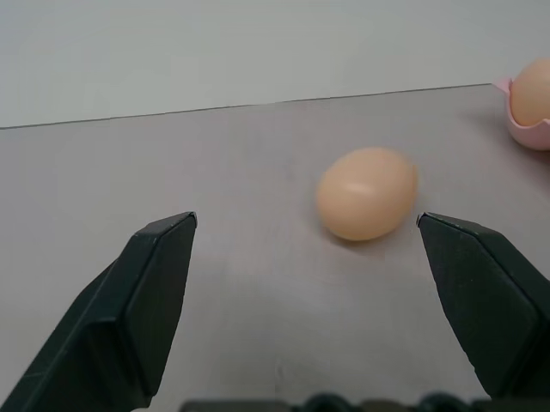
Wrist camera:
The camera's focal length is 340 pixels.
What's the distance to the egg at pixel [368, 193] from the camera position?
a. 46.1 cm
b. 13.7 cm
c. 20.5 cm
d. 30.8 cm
b
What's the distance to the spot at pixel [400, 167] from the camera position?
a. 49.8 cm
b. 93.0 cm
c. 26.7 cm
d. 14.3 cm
d
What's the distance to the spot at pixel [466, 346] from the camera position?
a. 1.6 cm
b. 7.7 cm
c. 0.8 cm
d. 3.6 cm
b
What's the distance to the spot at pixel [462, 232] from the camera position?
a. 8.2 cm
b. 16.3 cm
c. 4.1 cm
a
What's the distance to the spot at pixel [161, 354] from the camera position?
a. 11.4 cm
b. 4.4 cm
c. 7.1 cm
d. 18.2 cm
c
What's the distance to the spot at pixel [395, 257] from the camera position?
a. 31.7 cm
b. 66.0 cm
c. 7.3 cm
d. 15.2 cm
d
